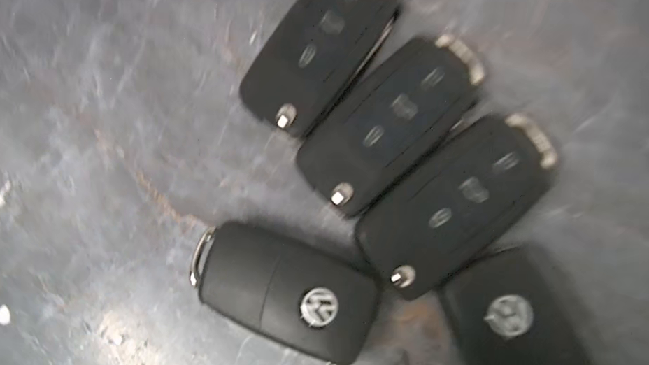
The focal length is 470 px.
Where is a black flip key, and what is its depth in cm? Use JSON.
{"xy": [403, 107], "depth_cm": 15.9}
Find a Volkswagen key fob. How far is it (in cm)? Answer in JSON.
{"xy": [319, 48], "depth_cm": 16.6}
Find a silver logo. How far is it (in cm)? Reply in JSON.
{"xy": [319, 305], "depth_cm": 15.8}
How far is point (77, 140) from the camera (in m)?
0.201
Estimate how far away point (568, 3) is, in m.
0.168
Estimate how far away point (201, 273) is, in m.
0.171
